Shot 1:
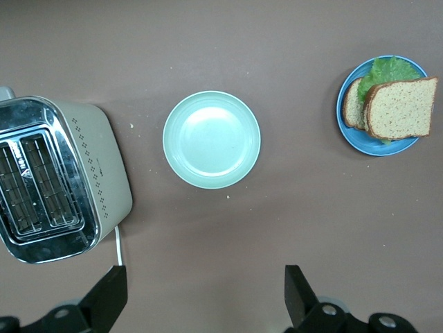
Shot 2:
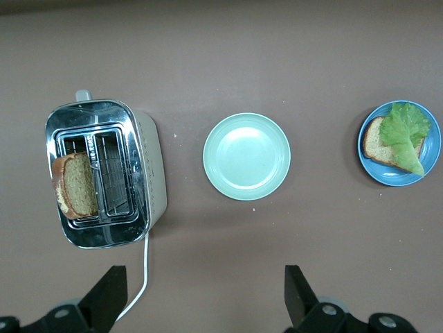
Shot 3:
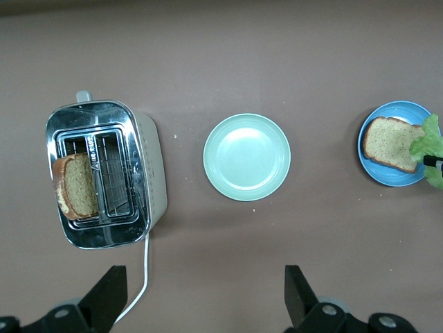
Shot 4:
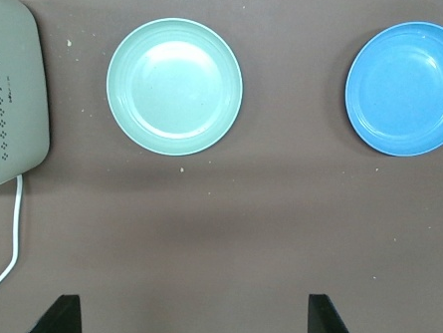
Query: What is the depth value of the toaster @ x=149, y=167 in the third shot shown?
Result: Around 48.0 cm.
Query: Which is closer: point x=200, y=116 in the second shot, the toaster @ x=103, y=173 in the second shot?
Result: The toaster @ x=103, y=173 in the second shot sits closer.
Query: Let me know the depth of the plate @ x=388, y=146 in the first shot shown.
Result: Looks like 56.0 cm.
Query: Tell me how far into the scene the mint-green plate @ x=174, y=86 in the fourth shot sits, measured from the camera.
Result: The depth is 57.7 cm.
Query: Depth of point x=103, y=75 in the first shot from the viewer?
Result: Around 54.2 cm.
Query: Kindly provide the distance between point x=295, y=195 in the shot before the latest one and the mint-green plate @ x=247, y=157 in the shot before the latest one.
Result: 14.8 cm or so.
